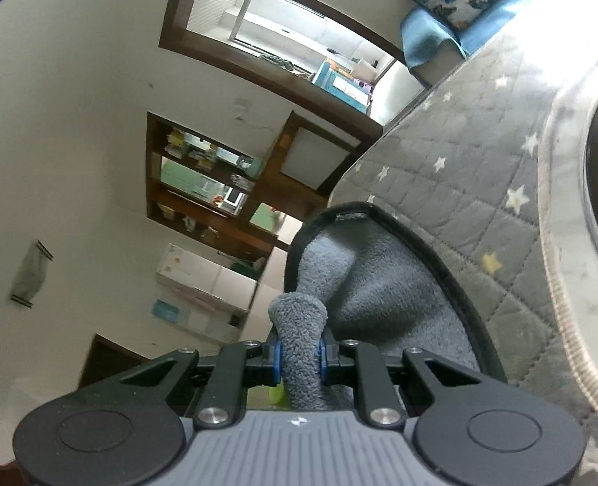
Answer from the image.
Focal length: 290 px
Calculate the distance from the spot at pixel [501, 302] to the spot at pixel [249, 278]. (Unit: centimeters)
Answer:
approx 456.5 cm
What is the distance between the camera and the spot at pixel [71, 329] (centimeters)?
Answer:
I'd say 355.9 cm.
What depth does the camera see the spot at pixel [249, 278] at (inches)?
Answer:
Close to 181.6 in.
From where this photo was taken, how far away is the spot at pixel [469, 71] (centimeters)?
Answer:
Roughly 30.0 cm from the viewpoint.
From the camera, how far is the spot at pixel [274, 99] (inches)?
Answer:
The camera is 108.0 in from the spot at pixel [274, 99].
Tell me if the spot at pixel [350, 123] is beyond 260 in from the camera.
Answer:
No.
